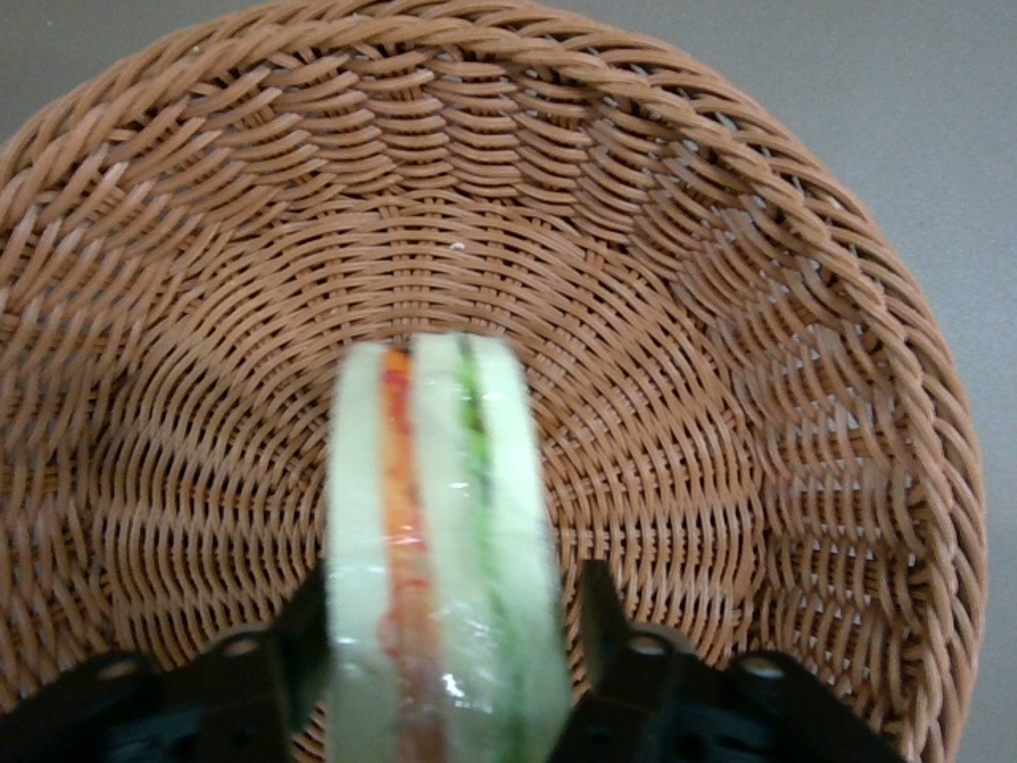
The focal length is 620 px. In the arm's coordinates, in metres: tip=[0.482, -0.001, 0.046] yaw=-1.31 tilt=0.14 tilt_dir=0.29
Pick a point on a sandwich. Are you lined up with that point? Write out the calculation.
Sandwich: at (445, 558)
Spot straight below the gripper: (467, 587)
Gap right in the picture: about -0.001 m
Gap up in the picture: about 0.019 m
Picture right, in the arm's axes = (cos(yaw), sin(yaw)) = (cos(-1.31), sin(-1.31)) = (0.258, -0.966)
Picture up, in the arm's axes = (-sin(yaw), cos(yaw)) = (0.966, 0.258)
Move = gap right * picture right + gap up * picture up = -0.001 * (0.258, -0.966) + 0.019 * (0.966, 0.258) = (0.018, 0.006) m
Target = tip + move = (0.482, -0.001) + (0.018, 0.006) = (0.500, 0.005) m
Length of the move = sqrt(0.018^2 + 0.006^2) = 0.019 m
Lined up (within 0.02 m)? 0.019 < 0.02, so yes
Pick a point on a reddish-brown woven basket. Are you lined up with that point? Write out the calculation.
Reddish-brown woven basket: at (749, 398)
Spot straight below the gripper: (467, 587)
Gap right in the picture: about 0.084 m
Gap up in the picture: about 0.048 m
Picture right, in the arm's axes = (cos(yaw), sin(yaw)) = (cos(-1.31), sin(-1.31)) = (0.258, -0.966)
Picture up, in the arm's axes = (-sin(yaw), cos(yaw)) = (0.966, 0.258)
Move = gap right * picture right + gap up * picture up = 0.084 * (0.258, -0.966) + 0.048 * (0.966, 0.258) = (0.068, -0.069) m
Target = tip + move = (0.482, -0.001) + (0.068, -0.069) = (0.550, -0.070) m
Length of the move = sqrt(0.068^2 + (-0.069)^2) = 0.097 m
Lined up (within 0.02 m)? 0.097 >= 0.02, so no
